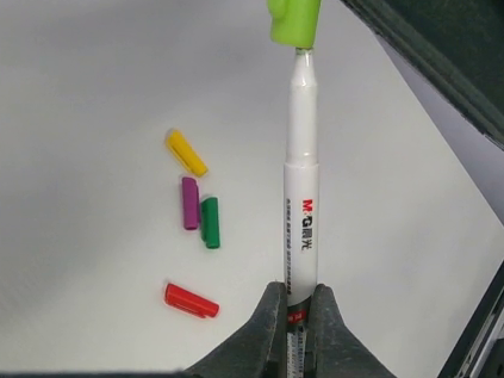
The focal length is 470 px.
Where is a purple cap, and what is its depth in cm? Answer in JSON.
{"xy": [190, 203], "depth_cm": 36.6}
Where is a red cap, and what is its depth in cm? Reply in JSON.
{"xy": [192, 301], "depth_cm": 34.2}
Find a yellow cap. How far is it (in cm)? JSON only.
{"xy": [186, 150], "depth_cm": 37.8}
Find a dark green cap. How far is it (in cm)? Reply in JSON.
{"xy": [209, 222], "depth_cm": 37.1}
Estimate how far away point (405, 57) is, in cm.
11.3
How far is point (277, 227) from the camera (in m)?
0.419
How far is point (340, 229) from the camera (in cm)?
46.3
